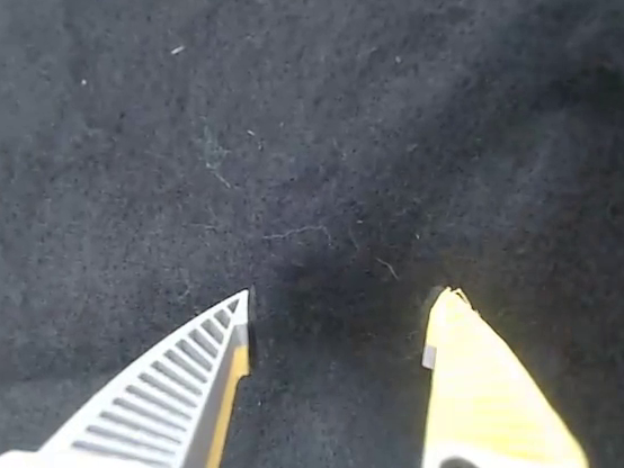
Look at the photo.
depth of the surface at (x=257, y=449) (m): 0.151
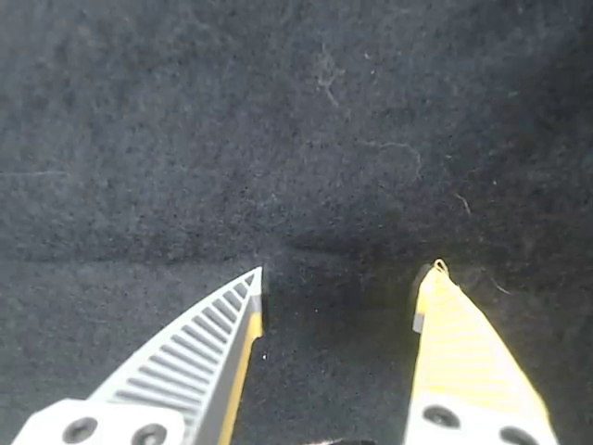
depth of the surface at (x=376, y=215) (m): 0.124
